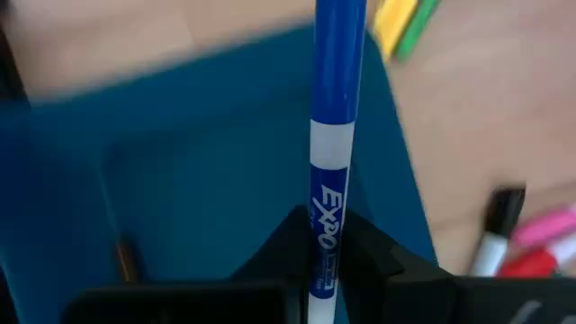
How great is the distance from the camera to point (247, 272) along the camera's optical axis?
6.1cm

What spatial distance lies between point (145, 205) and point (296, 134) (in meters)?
0.114

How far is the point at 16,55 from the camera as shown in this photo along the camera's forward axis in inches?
7.53

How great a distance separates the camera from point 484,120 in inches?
7.40

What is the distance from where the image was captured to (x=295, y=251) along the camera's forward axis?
0.070 meters

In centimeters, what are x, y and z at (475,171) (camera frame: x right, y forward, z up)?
(12.2, 19.0, -0.4)

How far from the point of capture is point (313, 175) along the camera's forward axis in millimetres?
74

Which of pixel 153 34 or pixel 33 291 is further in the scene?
pixel 153 34

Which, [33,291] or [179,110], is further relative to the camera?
[179,110]

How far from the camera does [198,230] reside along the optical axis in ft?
0.650

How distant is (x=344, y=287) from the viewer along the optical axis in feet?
0.282

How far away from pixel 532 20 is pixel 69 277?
0.318 m

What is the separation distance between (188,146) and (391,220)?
0.139 meters

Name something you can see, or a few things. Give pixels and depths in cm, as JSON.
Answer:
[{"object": "blue-and-white marker", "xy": [330, 135], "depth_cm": 6.7}]

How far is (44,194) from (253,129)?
12.6 cm

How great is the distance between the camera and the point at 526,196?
0.190m

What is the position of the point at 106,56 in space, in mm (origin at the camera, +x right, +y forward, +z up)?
(-121, 190, 72)
